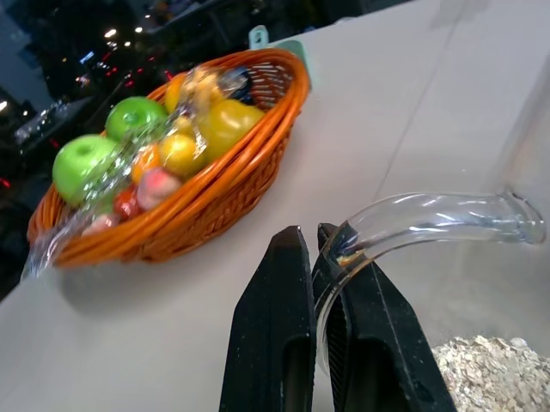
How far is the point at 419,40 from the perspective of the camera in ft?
1.098

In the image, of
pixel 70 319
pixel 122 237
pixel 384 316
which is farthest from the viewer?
pixel 70 319

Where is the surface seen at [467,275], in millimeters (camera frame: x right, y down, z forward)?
(86, 30, 152)

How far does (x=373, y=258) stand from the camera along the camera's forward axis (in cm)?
7.4

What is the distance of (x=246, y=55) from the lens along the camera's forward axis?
0.346m

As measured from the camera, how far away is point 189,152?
21.9 cm

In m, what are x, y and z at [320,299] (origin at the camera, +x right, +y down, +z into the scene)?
(0.009, 0.020, 0.073)

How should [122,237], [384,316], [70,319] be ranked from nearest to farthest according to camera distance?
1. [384,316]
2. [122,237]
3. [70,319]

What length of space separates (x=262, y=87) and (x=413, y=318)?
29.4 centimetres

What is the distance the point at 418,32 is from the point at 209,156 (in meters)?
0.271

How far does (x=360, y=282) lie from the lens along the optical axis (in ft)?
0.228

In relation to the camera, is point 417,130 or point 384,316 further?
point 417,130

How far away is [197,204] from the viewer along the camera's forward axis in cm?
20.4

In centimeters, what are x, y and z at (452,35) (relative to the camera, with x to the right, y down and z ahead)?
(16.3, -16.1, 31.3)

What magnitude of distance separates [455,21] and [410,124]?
0.546ft

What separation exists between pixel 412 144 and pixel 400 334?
19.7 centimetres

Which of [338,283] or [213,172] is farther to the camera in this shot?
[213,172]

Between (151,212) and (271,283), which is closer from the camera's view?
(271,283)

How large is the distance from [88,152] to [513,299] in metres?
0.308

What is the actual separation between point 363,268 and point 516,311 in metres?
0.107

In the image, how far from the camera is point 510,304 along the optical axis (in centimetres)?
14.0

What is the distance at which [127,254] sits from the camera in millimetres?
217

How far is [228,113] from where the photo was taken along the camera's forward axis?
23.8cm
